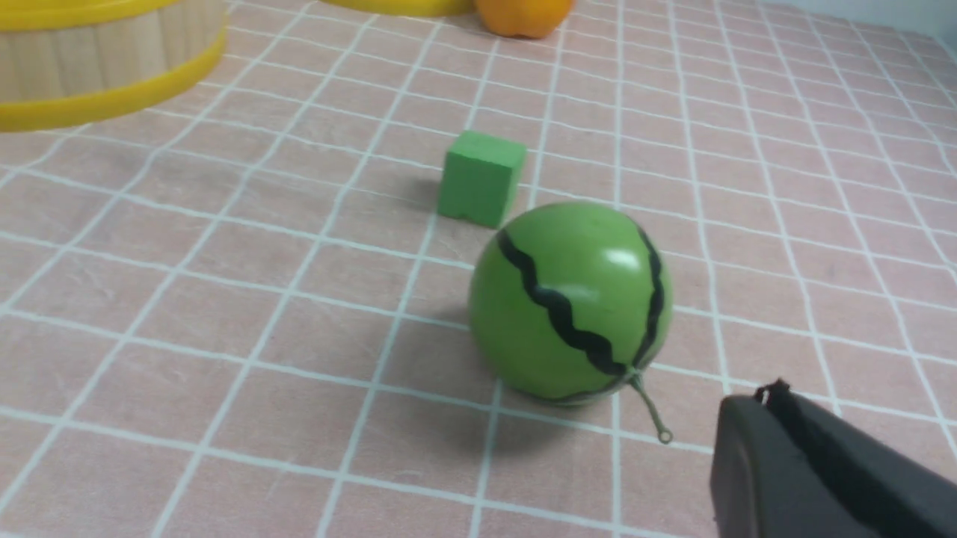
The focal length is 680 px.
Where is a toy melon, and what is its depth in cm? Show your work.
Position in the image: (570, 290)
Edges: (569, 405), (571, 201)
Size in pixels = √((571 - 569)² + (405 - 201)²) = 204 px
Physical size ≈ 7.3 cm
Depth = focal length × physical size / size in pixels = 680 × 7.3 / 204 = 24.3 cm
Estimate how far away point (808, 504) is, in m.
0.08
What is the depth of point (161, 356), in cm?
26.1
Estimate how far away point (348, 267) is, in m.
0.31
